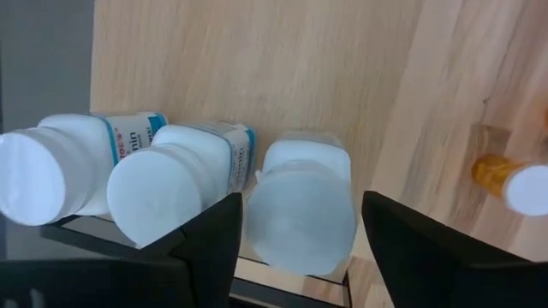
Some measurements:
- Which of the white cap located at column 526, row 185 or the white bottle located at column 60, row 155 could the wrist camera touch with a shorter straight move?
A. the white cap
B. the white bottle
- B.
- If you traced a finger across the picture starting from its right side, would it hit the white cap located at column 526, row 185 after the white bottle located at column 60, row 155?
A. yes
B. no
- B.
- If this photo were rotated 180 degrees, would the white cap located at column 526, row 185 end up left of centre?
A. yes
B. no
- A.
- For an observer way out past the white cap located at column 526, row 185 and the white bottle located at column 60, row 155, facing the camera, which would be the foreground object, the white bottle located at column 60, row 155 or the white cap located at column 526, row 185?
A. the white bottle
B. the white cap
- B.
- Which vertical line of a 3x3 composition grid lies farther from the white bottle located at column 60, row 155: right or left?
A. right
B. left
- A.
